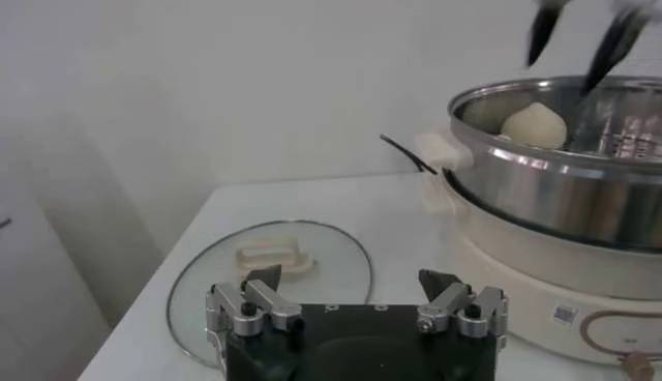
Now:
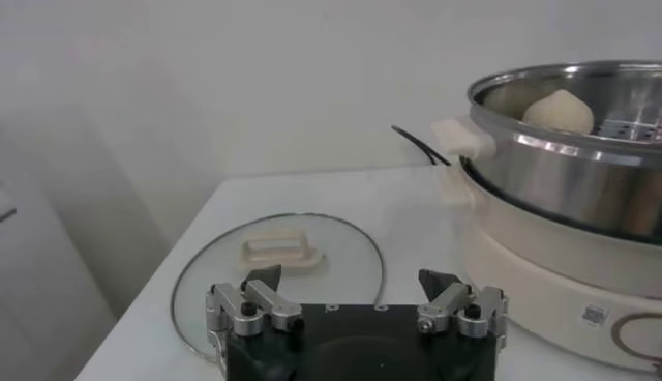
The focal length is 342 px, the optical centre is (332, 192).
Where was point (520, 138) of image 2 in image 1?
[496, 151]
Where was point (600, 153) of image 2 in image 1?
[567, 167]
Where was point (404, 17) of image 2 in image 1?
[391, 30]
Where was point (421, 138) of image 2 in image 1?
[407, 147]
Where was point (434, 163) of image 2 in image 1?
[421, 169]
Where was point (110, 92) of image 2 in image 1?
[103, 102]
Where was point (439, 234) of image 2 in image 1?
[425, 239]
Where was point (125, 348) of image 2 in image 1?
[123, 354]
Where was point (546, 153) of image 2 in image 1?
[519, 166]
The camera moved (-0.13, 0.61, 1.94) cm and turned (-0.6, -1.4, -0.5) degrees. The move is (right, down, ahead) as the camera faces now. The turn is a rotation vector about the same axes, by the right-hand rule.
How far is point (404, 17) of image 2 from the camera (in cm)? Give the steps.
In image 1: (391, 30)
Lens distortion: small
With the camera's turn undone = (391, 30) rotated by (0.6, 1.4, 0.5) degrees = (401, 25)
Disparity in y = 25 − 17 = 8 px, too small to triangulate
Depth ≈ 57.3 cm
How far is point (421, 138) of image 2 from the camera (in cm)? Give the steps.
In image 1: (407, 147)
Lens distortion: small
With the camera's turn undone = (407, 147) rotated by (0.6, 1.4, 0.5) degrees = (416, 144)
Disparity in y = 144 − 138 = 6 px, too small to triangulate
Depth ≈ 67.5 cm
